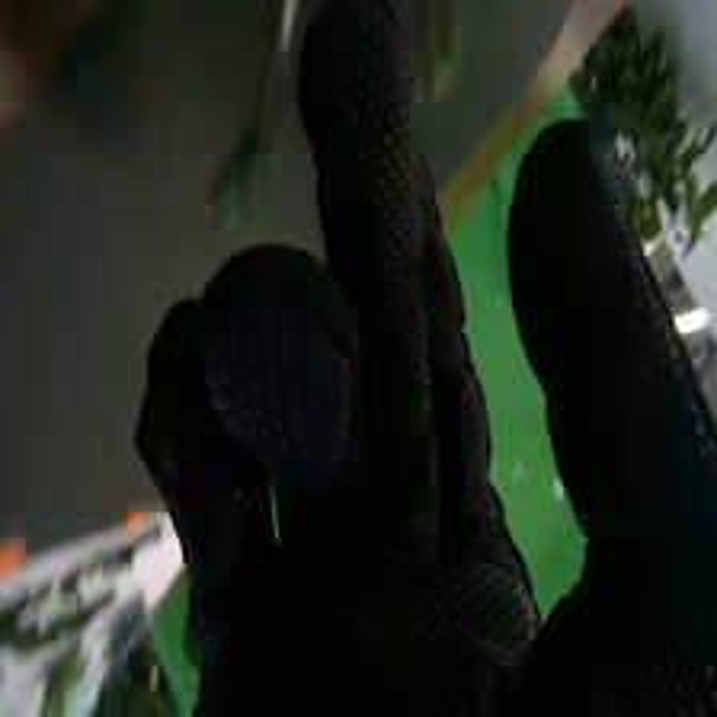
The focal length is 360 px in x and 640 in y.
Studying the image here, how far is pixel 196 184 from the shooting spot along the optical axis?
0.14m

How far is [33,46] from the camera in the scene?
8.4cm

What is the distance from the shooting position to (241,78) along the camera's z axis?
128 millimetres

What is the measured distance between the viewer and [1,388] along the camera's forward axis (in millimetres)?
127

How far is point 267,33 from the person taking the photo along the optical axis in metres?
0.13

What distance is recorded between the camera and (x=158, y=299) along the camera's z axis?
0.16m

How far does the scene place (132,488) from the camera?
23.4 cm

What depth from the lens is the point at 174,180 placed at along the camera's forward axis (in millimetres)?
130

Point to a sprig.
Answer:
(244, 174)
